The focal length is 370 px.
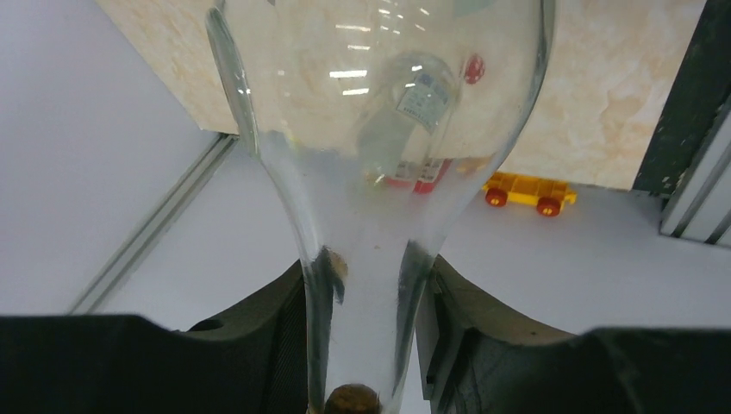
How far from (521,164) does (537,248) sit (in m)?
0.106

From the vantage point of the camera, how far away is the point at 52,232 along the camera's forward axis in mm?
546

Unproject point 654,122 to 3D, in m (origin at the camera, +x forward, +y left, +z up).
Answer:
(0.318, -0.245, 0.073)

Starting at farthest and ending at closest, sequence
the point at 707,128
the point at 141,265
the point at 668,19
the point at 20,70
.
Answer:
the point at 141,265 → the point at 20,70 → the point at 707,128 → the point at 668,19

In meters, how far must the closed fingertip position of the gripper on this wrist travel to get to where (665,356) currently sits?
0.120

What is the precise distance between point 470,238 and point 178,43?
0.490m

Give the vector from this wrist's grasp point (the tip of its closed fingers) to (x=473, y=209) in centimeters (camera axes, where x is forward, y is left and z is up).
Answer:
(35.9, -13.9, 1.6)

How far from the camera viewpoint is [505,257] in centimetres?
45.5

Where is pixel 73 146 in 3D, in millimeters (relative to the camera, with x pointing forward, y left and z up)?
(549, 445, 91)

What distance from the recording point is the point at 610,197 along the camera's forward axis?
462 millimetres

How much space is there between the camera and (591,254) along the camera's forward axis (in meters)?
0.428

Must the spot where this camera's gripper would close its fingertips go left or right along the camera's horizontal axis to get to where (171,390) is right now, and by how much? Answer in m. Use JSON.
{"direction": "left", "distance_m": 0.016}

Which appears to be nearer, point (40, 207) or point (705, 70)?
point (705, 70)

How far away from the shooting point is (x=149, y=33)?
1.763ft

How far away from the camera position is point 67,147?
1.780 ft

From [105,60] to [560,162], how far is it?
0.655 metres

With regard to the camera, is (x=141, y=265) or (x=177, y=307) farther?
(x=141, y=265)

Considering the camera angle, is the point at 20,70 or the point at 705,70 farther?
the point at 20,70

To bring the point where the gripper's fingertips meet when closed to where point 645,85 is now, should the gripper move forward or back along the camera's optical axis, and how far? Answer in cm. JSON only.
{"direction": "forward", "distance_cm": 14.9}

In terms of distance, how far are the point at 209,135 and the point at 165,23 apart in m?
0.260

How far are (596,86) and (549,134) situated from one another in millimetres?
69

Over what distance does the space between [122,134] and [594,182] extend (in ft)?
2.246

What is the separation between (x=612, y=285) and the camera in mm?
402

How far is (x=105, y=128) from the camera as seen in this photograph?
580 millimetres

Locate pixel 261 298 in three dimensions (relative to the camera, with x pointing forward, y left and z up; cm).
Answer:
(8.9, 2.6, -2.2)

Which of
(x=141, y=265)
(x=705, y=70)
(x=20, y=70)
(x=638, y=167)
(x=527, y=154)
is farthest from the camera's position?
(x=141, y=265)

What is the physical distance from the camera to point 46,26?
496 millimetres
